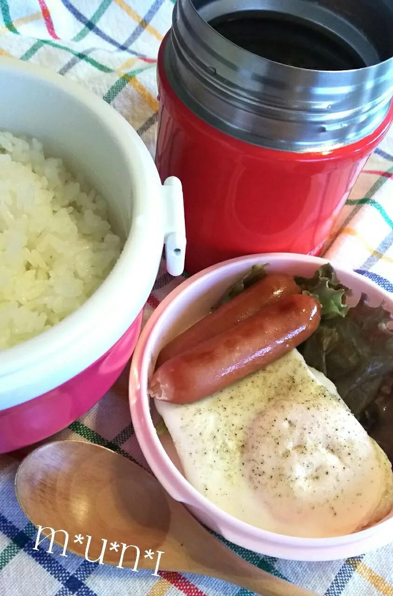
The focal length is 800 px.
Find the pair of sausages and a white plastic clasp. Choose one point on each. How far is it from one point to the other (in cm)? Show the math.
Pair of sausages: pixel (235, 340), depth ≈ 32.2 cm
White plastic clasp: pixel (174, 226), depth ≈ 28.6 cm
Offset across the image ≈ 4.9 cm
Depth offset = 32.2 - 28.6 = 3.6 cm
Distance = √(offset across the image² + depth offset²) = √(4.9² + 3.6²) = 6.1 cm
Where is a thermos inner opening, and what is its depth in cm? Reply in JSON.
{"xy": [288, 40], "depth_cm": 35.2}
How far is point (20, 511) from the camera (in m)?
0.302
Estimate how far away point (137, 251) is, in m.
0.270
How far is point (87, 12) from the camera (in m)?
0.445
